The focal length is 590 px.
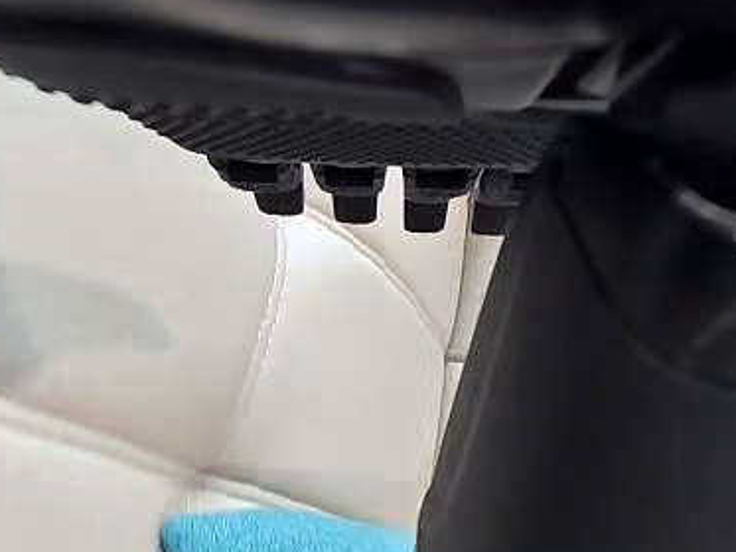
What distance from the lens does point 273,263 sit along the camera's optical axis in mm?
315

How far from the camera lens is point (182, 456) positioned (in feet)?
0.85

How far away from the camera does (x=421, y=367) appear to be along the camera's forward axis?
1.431ft

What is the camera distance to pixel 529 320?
56 mm

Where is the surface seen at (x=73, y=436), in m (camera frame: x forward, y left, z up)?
(0.219, 0.106, -0.058)

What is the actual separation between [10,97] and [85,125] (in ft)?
0.09

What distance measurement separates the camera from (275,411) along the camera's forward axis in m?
0.31

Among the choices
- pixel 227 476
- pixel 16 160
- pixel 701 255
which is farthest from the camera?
pixel 227 476

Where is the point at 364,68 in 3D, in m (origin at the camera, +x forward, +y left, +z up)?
(0.053, 0.000, 0.019)

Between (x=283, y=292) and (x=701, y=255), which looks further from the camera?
(x=283, y=292)

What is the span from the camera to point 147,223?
251mm

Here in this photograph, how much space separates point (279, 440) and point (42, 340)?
0.441ft

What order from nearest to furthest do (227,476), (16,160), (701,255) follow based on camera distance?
1. (701,255)
2. (16,160)
3. (227,476)

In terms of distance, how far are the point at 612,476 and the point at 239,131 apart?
5.7 cm

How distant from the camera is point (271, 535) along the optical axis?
0.955ft

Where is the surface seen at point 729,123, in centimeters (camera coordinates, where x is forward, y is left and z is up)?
(4.8, -3.0, 1.3)

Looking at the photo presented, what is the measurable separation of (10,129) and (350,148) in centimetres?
18.1

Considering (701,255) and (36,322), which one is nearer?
(701,255)

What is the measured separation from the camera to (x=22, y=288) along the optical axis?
8.21 inches

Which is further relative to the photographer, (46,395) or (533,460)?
(46,395)

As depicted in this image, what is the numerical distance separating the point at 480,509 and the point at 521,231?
2.9cm

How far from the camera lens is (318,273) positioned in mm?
345

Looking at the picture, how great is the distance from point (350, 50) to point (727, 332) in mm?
39
